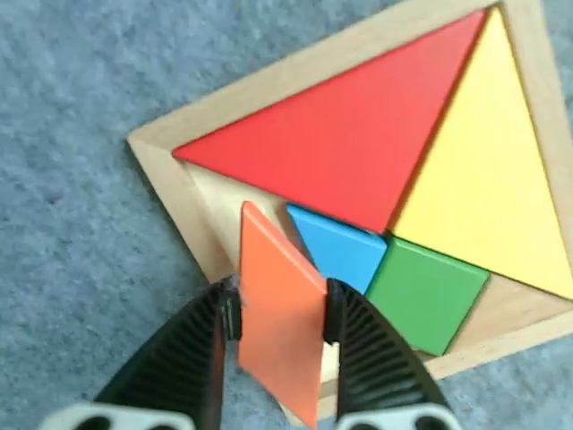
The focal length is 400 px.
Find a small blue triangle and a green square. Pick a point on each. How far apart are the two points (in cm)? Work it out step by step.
Small blue triangle: pixel (346, 253), depth ≈ 13.0 cm
Green square: pixel (423, 288), depth ≈ 13.5 cm
Offset in the image plane ≈ 2.9 cm
Depth offset = 13.5 - 13.0 = 0.5 cm
Straight-line distance = √(offset in the image plane² + depth offset²) = √(2.9² + 0.5²) = 2.9 cm
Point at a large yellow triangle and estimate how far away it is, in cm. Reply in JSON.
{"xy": [478, 206], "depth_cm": 12.6}
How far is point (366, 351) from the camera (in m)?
0.09
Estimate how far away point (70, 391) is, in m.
0.16
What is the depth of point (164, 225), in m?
0.14
